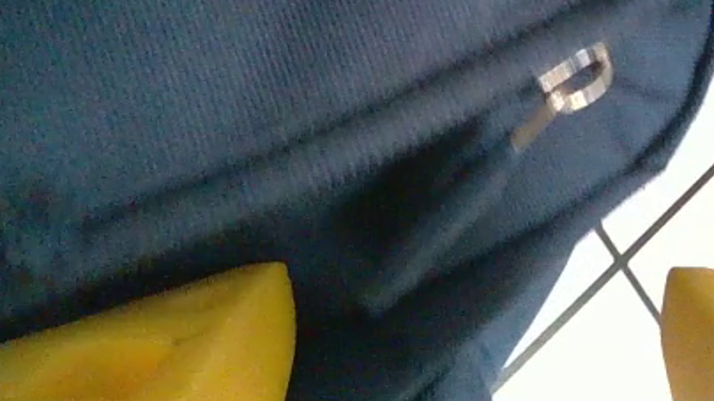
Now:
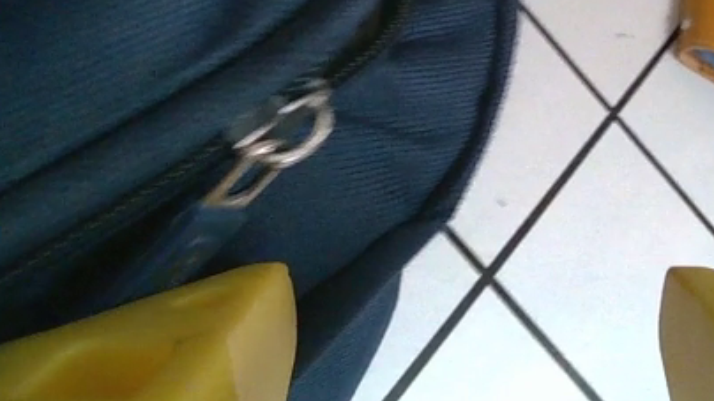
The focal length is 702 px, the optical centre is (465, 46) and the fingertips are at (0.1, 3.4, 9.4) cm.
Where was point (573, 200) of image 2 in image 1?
out of view
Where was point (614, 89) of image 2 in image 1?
out of view
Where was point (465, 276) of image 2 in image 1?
[602, 258]
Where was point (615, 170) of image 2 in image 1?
out of view
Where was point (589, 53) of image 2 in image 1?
out of view
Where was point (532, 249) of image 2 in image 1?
[666, 242]
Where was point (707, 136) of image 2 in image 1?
out of view
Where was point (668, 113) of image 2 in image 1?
out of view
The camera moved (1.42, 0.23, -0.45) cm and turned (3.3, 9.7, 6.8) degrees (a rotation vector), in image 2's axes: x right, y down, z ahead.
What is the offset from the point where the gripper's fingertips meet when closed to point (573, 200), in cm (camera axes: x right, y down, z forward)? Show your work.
Match in image 1: out of view, so can't triangulate
Depth ≈ 28.2 cm
Right of the camera = (x − centre x) × depth ÷ focal length = (573 − 465) × 28.2 ÷ 702 = 4.3 cm
Down from the camera = (y − centre y) × depth ÷ focal length = (200 − 46) × 28.2 ÷ 702 = 6.2 cm
From the fingertips = (right, down, depth) − fingertips = (4.3, 6.2, 28.2) − (0.1, 3.4, 9.4) = (4.2, 2.8, 18.8) cm
Between the fingers? no
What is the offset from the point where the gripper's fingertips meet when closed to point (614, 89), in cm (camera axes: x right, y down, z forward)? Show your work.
Match in image 1: out of view, so can't triangulate
Depth ≈ 31.8 cm
Right of the camera = (x − centre x) × depth ÷ focal length = (614 − 465) × 31.8 ÷ 702 = 6.7 cm
Down from the camera = (y − centre y) × depth ÷ focal length = (89 − 46) × 31.8 ÷ 702 = 1.9 cm
From the fingertips = (right, down, depth) − fingertips = (6.7, 1.9, 31.8) − (0.1, 3.4, 9.4) = (6.6, -1.5, 22.4) cm
Between the fingers? no
